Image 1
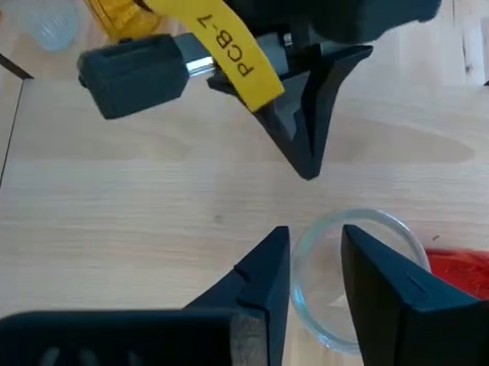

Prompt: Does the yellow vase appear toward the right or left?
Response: Left

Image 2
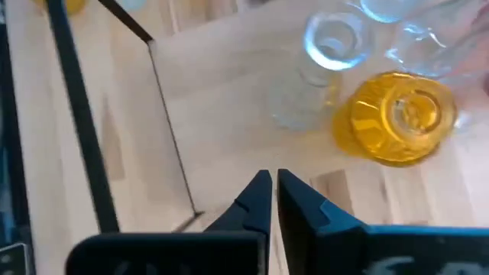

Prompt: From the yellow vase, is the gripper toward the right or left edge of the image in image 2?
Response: Left

